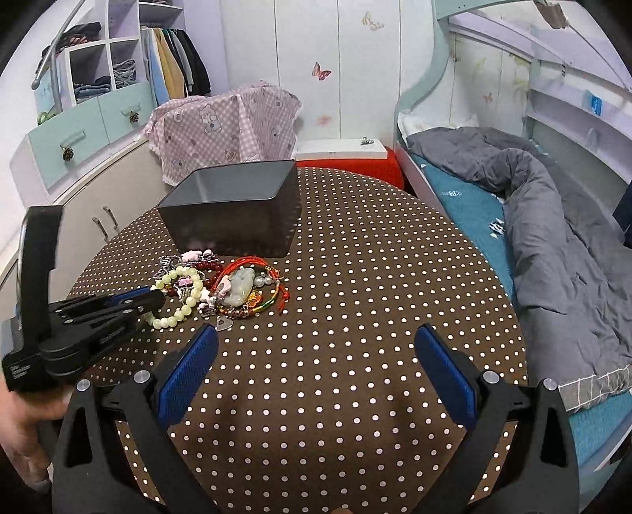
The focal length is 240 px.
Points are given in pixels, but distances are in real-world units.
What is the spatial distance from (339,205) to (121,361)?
307 millimetres

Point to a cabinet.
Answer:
(99, 205)

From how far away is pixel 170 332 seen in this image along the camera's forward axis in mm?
186

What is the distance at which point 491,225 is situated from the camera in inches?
27.86

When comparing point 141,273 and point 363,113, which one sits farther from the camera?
point 363,113

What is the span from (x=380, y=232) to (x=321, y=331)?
0.137 meters

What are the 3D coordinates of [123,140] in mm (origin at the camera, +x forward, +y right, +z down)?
(740, -855, -526)

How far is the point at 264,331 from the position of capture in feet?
0.609

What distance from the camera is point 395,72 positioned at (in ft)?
3.873

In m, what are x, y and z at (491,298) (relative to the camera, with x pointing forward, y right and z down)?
(0.186, 0.168, 0.038)

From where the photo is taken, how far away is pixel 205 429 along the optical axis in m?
0.125

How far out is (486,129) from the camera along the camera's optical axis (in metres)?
1.076

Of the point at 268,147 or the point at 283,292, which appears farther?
the point at 268,147

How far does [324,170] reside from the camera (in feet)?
1.261

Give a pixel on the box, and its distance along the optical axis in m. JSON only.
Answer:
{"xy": [237, 209], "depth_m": 0.211}

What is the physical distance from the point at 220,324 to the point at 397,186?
143.7 cm

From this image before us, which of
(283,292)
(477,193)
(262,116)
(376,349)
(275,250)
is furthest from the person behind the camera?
(262,116)

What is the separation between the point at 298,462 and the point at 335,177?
35.5 centimetres

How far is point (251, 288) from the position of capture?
0.208m

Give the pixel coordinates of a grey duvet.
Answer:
(553, 221)
